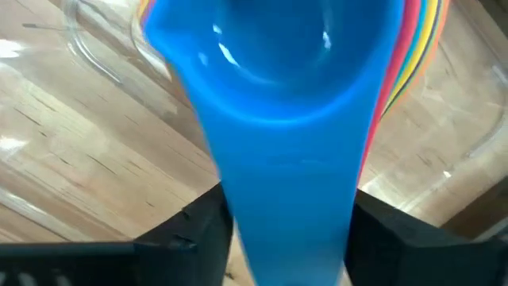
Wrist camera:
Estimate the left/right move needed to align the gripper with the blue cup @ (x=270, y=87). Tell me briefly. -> About 0.7 centimetres to the left, I think.
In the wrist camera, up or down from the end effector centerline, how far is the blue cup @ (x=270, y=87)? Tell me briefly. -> 4.4 centimetres up.
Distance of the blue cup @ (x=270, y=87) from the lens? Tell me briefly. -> Depth: 7.6 centimetres.
